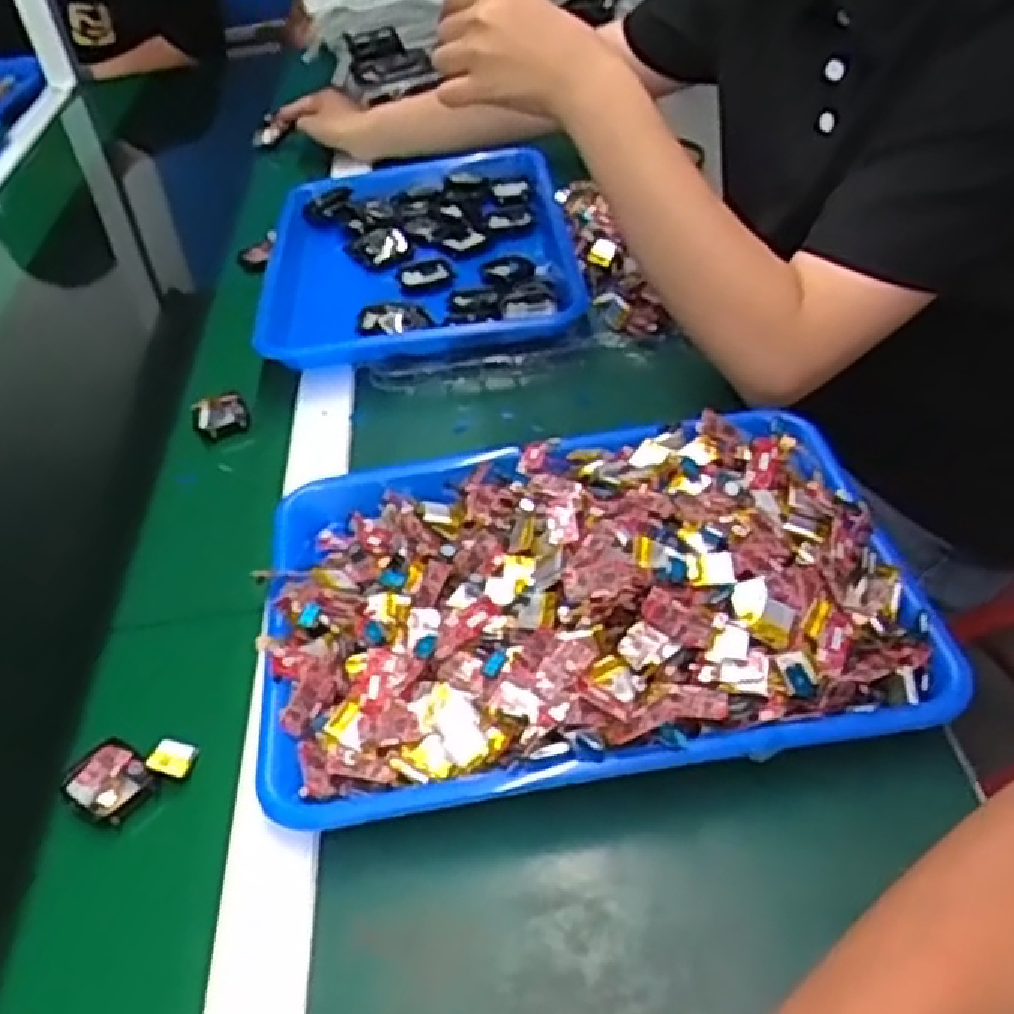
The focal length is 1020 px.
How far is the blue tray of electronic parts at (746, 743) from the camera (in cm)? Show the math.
Edge pixels: (253, 739), (946, 625)
Physical size ≈ 37.4 cm
Size in pixels = sqrt((946 - 253)^2 + (739 - 625)^2) = 702 px
Depth = focal length * physical size / size in pixels = 1020 * 37.4 / 702 = 54.3 cm
